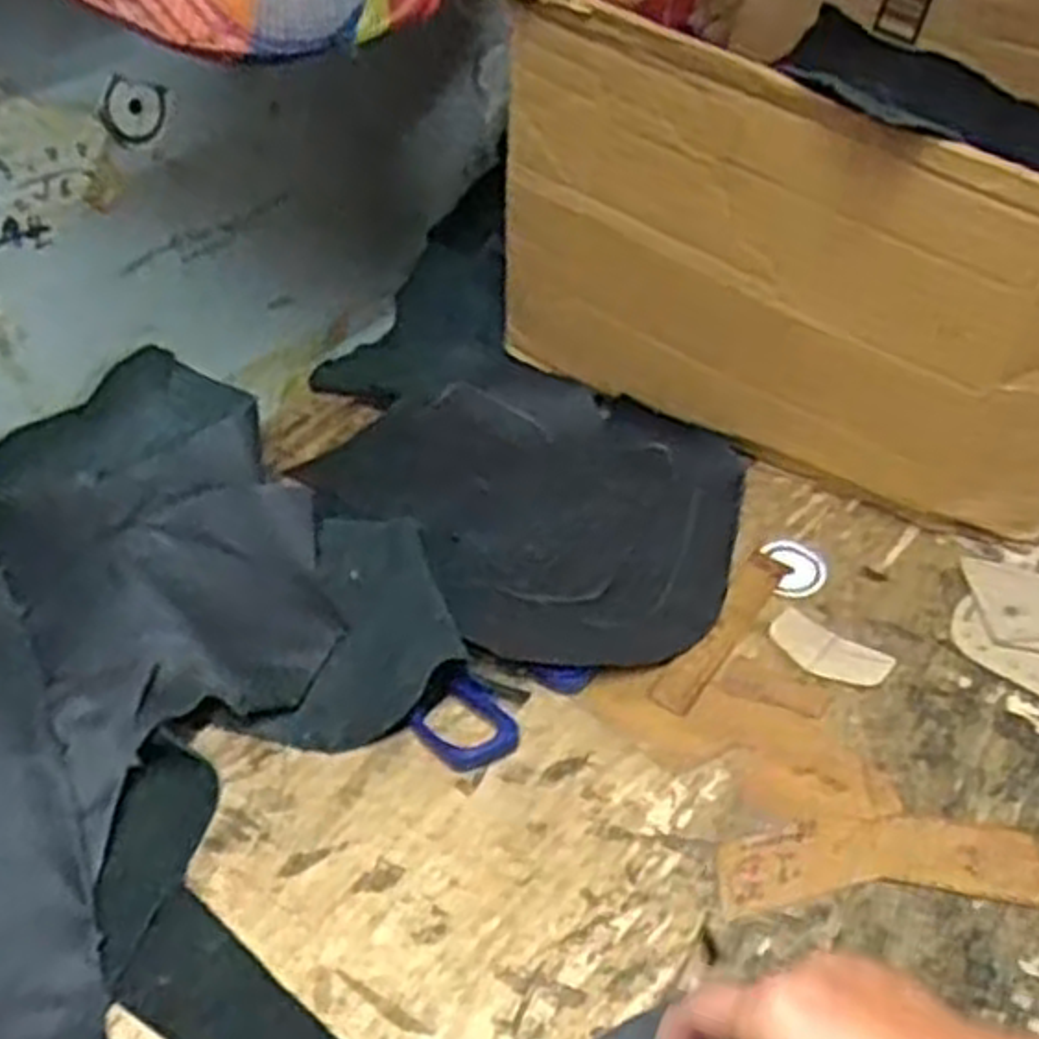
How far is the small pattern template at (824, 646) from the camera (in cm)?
59.9
